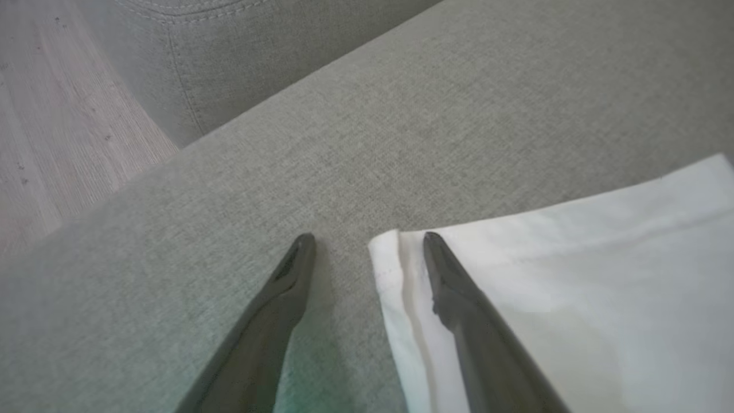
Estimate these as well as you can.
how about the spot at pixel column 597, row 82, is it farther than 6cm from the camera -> Yes.
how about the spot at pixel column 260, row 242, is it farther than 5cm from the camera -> Yes.
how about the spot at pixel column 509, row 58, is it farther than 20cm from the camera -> No.
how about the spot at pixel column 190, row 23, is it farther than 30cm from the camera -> No.
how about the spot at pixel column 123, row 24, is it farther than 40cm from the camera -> No.
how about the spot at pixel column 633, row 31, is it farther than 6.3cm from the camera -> Yes.
